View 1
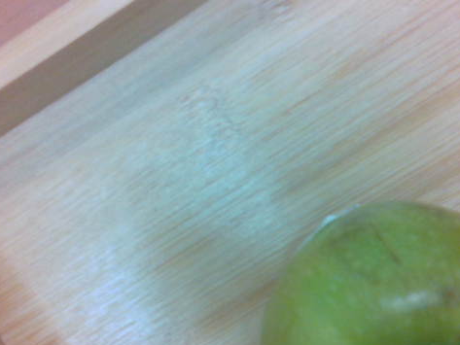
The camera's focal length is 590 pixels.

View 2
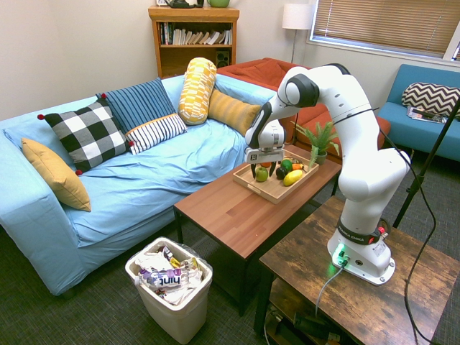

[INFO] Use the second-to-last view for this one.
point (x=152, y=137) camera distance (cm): 18
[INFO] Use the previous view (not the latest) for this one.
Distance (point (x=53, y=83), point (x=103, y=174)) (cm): 3
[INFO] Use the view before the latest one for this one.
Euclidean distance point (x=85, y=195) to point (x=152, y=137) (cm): 3
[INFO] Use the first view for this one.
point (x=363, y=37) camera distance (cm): 17
